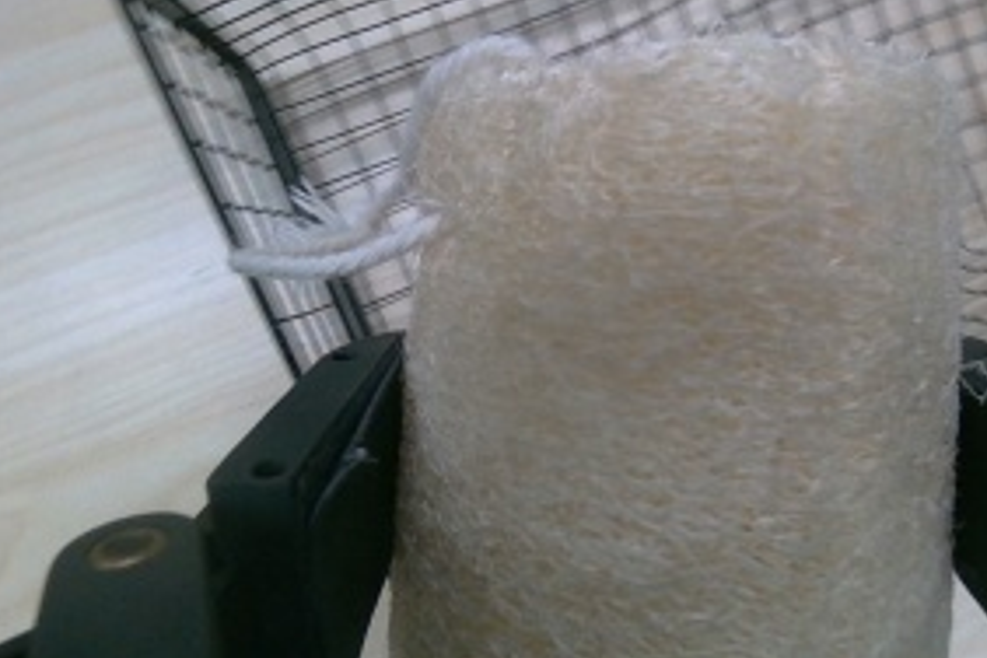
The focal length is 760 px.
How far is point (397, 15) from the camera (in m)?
0.233
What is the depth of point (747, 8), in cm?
25.1
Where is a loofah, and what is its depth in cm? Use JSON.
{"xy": [680, 386], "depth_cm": 7.0}
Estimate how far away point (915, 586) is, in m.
0.076
